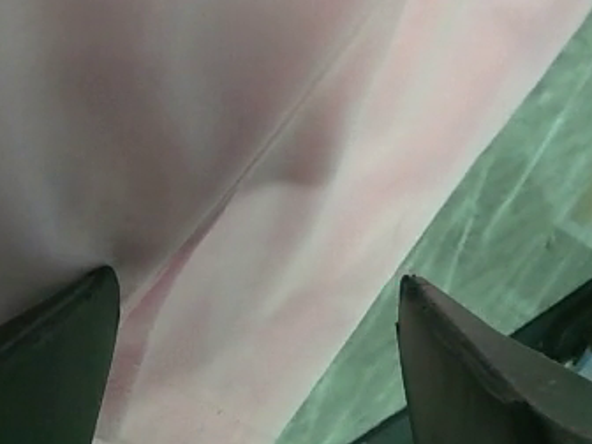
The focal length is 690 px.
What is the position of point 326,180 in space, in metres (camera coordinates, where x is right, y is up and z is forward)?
(0.008, 0.011, 0.180)

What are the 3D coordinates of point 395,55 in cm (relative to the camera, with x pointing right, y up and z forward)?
(2.5, 4.2, 17.5)

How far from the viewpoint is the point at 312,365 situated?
9.09 inches

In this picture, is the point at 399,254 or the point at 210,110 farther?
the point at 399,254

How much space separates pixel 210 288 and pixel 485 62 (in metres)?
0.106

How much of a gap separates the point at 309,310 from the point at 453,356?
0.113 metres

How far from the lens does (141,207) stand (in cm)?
14.7

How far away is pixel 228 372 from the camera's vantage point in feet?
0.664

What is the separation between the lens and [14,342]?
0.100 m

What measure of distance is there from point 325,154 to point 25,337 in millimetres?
93

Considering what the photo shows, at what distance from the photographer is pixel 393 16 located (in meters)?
0.166

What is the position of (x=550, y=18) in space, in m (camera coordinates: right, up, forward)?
(0.080, 0.064, 0.217)

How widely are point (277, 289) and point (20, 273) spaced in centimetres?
8.0

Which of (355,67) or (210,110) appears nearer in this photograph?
(210,110)

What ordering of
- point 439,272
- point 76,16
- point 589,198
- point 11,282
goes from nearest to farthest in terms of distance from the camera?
point 76,16, point 11,282, point 439,272, point 589,198

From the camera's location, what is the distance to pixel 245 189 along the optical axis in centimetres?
16.6

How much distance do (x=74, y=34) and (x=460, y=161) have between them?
0.147 metres

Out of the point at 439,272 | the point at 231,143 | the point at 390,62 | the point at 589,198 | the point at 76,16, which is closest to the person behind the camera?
the point at 76,16

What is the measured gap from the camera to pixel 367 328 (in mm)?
264

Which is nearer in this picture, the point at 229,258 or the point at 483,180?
the point at 229,258

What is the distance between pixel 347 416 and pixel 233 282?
143 millimetres

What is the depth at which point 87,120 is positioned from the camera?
125mm

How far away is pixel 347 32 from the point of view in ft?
0.519
